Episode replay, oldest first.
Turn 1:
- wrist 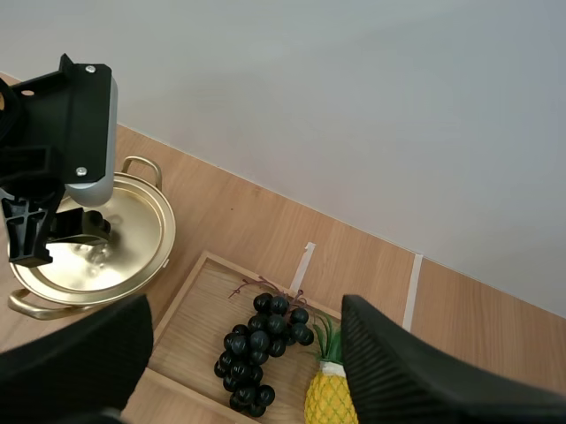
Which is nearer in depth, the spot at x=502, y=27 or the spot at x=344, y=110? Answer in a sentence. It's the spot at x=502, y=27.
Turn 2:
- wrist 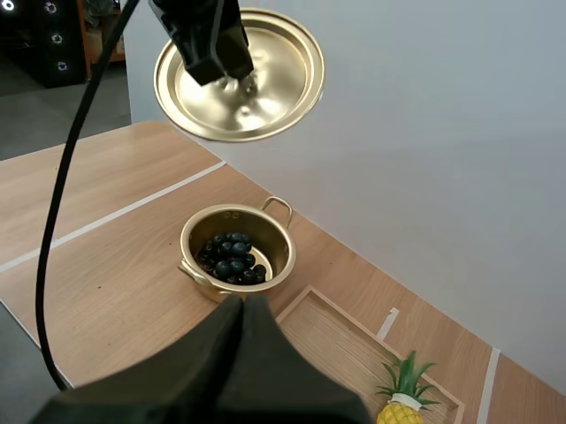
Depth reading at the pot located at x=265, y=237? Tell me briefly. Roughly 56.1 centimeters.
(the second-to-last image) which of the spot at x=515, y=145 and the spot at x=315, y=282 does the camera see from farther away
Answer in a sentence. The farther one is the spot at x=315, y=282.
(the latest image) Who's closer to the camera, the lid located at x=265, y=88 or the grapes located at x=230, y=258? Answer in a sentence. The lid sits closer.
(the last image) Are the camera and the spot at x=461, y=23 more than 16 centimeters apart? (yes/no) Yes.
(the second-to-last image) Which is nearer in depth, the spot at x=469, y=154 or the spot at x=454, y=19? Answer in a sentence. The spot at x=454, y=19 is nearer.
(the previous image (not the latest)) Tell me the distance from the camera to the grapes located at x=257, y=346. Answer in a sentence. It's about 35.8 centimeters away.
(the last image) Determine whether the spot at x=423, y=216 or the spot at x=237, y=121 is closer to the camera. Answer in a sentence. The spot at x=237, y=121 is closest.
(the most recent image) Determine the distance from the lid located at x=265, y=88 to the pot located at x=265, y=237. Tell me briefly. Somewhere around 27.2 centimeters.
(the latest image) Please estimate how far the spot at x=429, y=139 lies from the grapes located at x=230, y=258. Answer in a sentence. The distance is about 32.5 centimeters.
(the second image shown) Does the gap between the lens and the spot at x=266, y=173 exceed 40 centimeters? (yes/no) Yes.
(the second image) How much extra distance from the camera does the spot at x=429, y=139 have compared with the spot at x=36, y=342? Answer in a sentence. That's about 7.6 centimeters.
